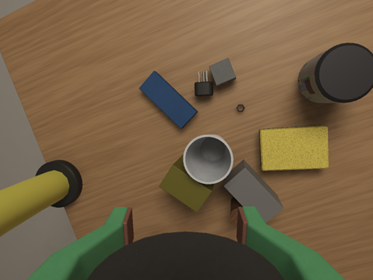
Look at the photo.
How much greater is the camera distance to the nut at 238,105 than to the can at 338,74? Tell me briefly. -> Roughly 12.5 centimetres.
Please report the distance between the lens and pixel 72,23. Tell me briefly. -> Looks like 52.2 centimetres.
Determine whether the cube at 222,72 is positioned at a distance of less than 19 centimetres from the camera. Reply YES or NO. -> NO
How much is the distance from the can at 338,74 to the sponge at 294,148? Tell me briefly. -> ~13.6 centimetres
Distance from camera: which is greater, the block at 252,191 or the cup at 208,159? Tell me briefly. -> The cup lies farther out.
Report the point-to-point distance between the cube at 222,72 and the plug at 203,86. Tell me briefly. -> I get 3.8 centimetres.
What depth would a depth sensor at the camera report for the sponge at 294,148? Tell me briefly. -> Estimated at 45.8 centimetres.
